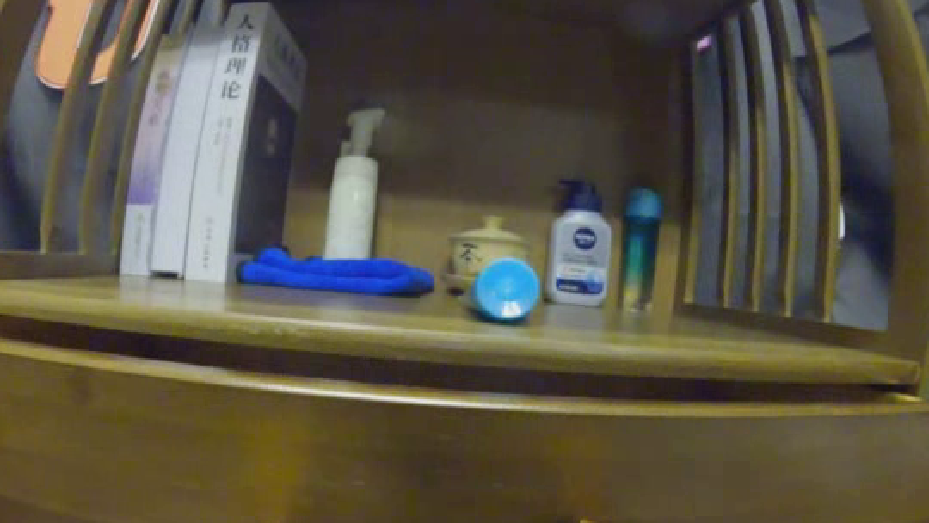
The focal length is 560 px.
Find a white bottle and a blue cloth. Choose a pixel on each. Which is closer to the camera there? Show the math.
White bottle: pixel (577, 281), depth ≈ 51.1 cm
Blue cloth: pixel (377, 277), depth ≈ 42.2 cm
Depths: 42.2 < 51.1
Answer: blue cloth
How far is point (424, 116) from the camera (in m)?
0.54
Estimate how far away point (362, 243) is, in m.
0.50
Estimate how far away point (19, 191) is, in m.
0.79
